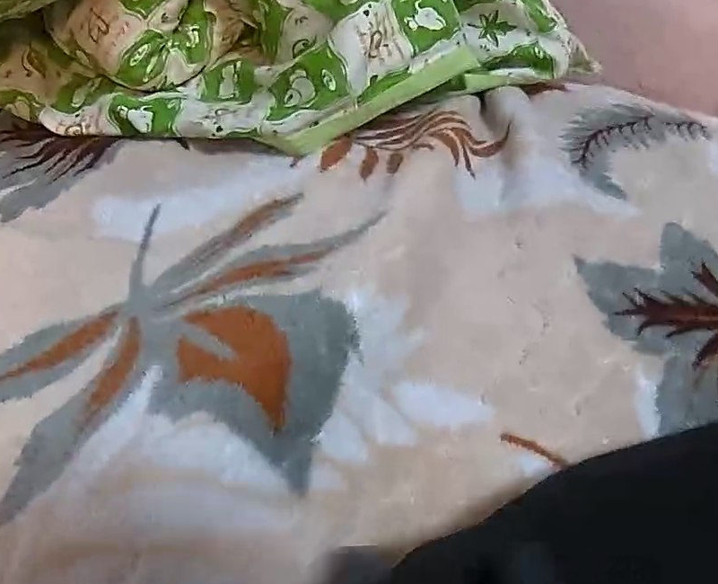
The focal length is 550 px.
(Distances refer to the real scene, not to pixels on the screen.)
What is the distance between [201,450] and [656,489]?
0.412 feet

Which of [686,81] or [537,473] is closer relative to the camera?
[537,473]

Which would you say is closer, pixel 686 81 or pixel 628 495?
pixel 628 495

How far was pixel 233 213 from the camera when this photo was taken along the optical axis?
20.6 cm

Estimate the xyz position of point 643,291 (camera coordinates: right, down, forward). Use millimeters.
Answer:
(109, -4, 198)

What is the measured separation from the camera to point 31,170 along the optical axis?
241 millimetres

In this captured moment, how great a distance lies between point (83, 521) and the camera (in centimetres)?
11.9

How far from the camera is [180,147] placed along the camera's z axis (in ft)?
0.77

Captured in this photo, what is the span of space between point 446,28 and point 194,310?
181 millimetres

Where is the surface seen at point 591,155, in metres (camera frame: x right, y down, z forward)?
(0.118, -0.077, 0.274)

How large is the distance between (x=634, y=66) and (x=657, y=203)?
8.76 inches

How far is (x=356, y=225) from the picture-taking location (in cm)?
19.2

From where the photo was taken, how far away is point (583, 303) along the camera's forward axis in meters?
0.19

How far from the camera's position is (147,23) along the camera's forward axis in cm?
22.1

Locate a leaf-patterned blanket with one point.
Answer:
[164,344]

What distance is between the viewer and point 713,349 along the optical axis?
18.0 cm

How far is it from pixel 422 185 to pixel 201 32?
126mm

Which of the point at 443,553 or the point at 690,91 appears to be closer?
the point at 443,553
